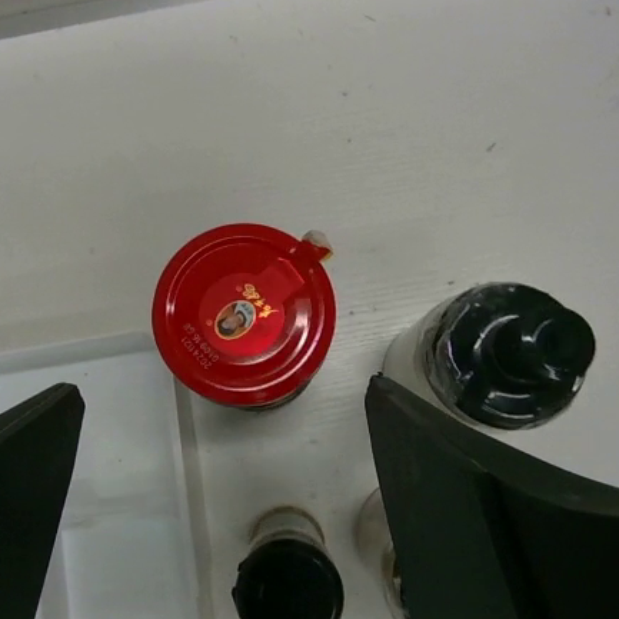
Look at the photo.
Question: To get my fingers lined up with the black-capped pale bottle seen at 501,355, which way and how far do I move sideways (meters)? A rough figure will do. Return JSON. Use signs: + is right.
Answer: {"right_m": 0.10}

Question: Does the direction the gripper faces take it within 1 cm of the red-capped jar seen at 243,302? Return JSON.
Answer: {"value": false}

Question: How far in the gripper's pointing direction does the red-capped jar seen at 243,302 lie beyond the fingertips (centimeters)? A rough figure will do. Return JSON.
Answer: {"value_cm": 5}

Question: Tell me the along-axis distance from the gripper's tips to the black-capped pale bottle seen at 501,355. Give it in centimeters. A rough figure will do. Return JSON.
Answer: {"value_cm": 4}

